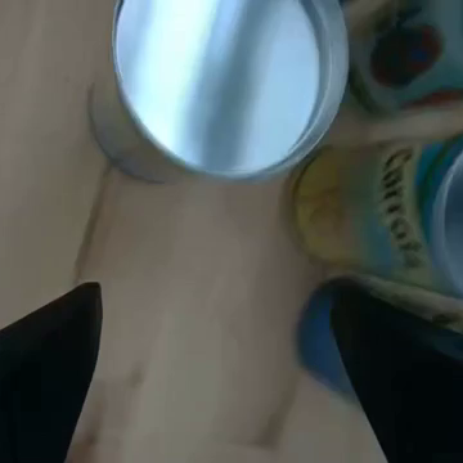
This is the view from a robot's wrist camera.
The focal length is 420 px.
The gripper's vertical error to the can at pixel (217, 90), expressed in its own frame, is 5.4 cm up.
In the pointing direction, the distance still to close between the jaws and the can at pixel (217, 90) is 2.1 cm.
